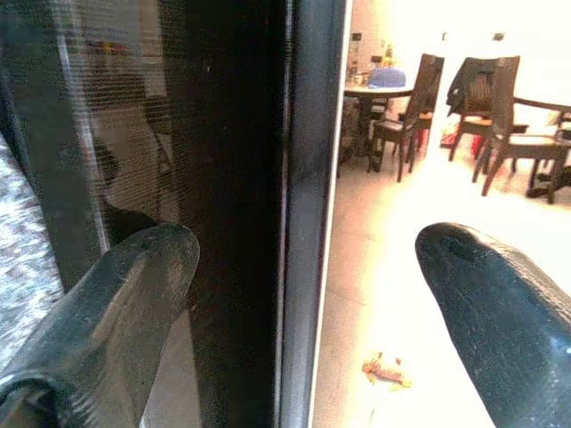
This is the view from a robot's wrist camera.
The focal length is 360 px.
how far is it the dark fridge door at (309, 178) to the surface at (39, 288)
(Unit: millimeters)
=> 95 millimeters
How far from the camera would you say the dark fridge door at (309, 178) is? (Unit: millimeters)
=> 143 millimeters
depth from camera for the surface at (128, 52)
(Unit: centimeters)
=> 8.2 centimeters
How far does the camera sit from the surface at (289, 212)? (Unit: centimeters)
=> 14.2 centimeters
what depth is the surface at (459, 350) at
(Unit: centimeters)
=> 8.1 centimeters
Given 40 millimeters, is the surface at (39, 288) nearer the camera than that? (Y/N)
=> N
